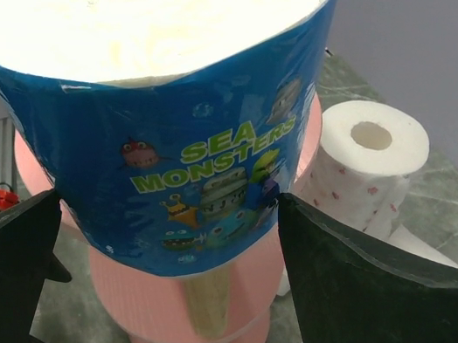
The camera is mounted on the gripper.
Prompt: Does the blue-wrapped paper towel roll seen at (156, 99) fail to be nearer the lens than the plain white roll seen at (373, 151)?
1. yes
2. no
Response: 2

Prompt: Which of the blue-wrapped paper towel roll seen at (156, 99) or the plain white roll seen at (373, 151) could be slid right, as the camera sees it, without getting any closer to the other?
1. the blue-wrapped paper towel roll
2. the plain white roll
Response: 2

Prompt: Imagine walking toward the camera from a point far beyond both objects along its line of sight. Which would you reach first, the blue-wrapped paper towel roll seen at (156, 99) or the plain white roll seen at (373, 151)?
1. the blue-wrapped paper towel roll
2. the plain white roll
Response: 2

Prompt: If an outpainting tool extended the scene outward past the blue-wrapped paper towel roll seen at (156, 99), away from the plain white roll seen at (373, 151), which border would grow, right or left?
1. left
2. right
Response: 1

